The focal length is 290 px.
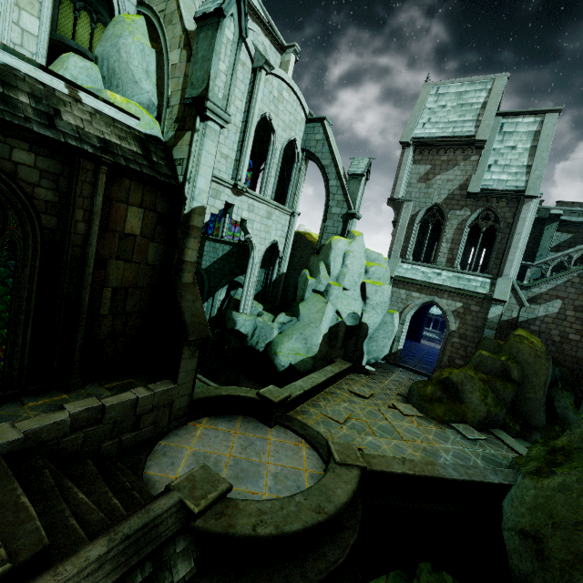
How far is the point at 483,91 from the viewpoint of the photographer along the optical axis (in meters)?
20.4

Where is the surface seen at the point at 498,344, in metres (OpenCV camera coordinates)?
(11.83, 3.04, 16.64)

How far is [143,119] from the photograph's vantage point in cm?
872

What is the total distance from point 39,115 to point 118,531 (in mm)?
8080

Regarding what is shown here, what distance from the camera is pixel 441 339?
4122 cm

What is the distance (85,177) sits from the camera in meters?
6.63

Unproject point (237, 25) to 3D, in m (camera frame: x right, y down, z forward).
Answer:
(-1.55, -7.64, 8.36)

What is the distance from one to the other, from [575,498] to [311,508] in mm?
5735

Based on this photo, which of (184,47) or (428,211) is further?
(428,211)

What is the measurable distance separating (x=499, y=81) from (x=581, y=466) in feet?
78.7

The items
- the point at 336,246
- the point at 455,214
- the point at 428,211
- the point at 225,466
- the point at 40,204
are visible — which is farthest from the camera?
the point at 428,211

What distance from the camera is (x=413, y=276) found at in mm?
20516

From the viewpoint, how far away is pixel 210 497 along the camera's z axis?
18.4ft

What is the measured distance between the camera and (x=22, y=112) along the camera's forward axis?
5.84m

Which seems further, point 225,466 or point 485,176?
point 485,176

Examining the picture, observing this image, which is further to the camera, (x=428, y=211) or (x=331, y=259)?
(x=428, y=211)

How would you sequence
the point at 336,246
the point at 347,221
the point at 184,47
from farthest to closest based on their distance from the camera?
1. the point at 347,221
2. the point at 336,246
3. the point at 184,47

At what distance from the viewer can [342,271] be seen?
17453 mm

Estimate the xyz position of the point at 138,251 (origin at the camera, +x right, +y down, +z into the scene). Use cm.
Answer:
(-436, -113, 829)

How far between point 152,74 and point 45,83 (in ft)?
13.1

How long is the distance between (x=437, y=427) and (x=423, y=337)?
107 feet

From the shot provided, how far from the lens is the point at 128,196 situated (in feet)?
25.4

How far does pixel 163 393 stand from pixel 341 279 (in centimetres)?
1183
